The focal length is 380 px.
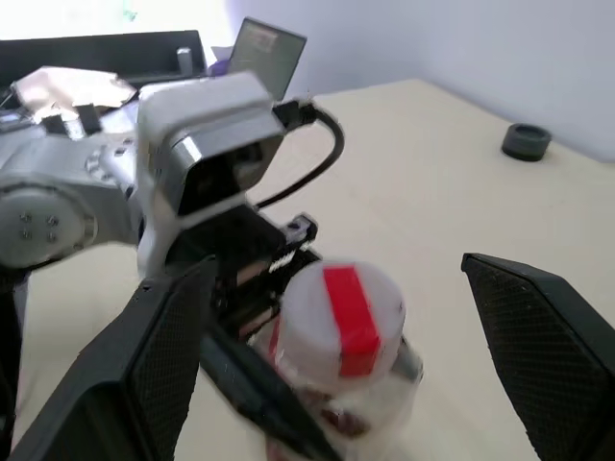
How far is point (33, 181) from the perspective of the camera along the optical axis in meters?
0.201

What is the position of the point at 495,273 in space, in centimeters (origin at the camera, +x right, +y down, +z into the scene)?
(4.6, 1.0, 9.0)

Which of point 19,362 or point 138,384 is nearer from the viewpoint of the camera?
point 138,384

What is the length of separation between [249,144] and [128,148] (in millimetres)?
129

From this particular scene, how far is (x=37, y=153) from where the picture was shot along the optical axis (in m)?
0.216

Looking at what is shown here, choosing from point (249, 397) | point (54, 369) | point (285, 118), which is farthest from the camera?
point (54, 369)

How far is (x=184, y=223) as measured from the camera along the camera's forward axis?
15.9cm

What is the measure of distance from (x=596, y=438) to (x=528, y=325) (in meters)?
0.021

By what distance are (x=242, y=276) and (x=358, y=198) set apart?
342 millimetres

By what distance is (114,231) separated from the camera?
228 mm

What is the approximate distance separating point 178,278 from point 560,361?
0.075 metres

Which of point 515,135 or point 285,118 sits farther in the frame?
point 515,135

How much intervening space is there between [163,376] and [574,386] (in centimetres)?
7.1

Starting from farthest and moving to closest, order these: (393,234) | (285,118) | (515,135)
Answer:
(515,135), (393,234), (285,118)

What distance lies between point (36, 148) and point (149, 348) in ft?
0.694

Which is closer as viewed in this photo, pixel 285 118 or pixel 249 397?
pixel 249 397

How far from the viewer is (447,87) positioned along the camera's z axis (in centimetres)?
78.1

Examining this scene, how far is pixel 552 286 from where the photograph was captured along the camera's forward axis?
0.247ft

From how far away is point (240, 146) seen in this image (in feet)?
0.407

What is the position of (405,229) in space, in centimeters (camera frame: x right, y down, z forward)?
(11.7, -0.1, 43.4)

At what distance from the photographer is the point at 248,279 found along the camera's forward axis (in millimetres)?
160

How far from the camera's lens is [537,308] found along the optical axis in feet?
0.241

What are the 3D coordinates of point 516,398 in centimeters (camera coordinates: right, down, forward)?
(4.6, 3.6, 8.1)
